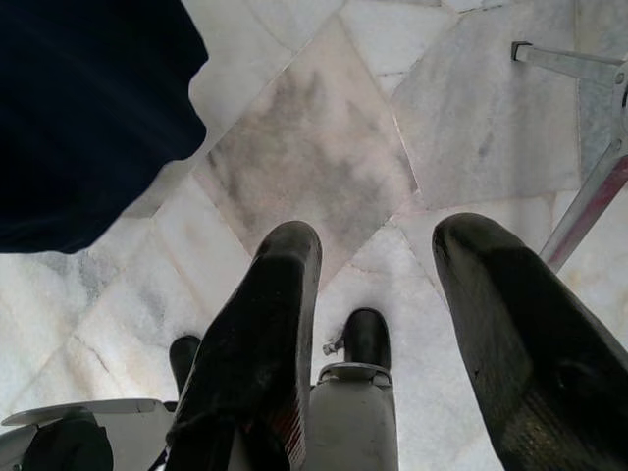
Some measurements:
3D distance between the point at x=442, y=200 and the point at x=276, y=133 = 11.7 inches.
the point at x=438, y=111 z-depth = 25.1 inches.
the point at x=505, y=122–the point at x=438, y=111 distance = 4.2 inches.
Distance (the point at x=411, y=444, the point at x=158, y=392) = 17.1 inches.
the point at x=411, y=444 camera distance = 24.7 inches.
